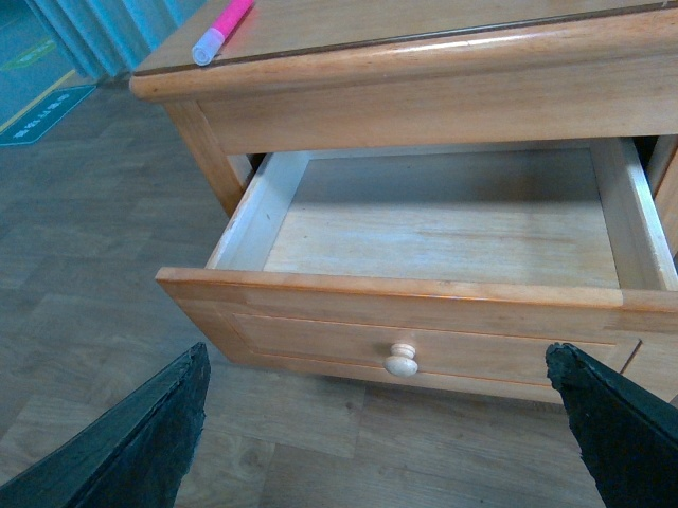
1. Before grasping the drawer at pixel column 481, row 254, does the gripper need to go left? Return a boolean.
False
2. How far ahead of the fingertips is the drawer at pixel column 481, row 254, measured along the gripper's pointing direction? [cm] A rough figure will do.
27 cm.
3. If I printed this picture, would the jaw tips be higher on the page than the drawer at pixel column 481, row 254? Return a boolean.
False.
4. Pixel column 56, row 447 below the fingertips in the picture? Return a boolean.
True.
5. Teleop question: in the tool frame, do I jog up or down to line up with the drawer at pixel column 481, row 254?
Down.
